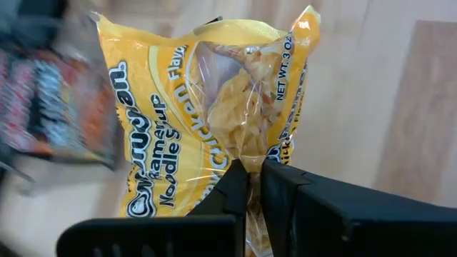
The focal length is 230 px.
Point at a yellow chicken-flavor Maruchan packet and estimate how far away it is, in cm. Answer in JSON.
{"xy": [208, 85], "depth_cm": 11.2}
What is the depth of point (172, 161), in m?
0.128
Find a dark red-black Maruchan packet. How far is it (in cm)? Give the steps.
Pixel: (59, 125)
Edges: (52, 160), (61, 57)
Size in pixels = √((61 - 52)² + (160 - 57)²) = 103 px
True size ≈ 12.2 cm
Distance from the camera = focal length · true size / size in pixels = 230 · 12.2 / 103 = 27.2 cm
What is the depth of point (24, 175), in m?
0.336
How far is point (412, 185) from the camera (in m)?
0.197
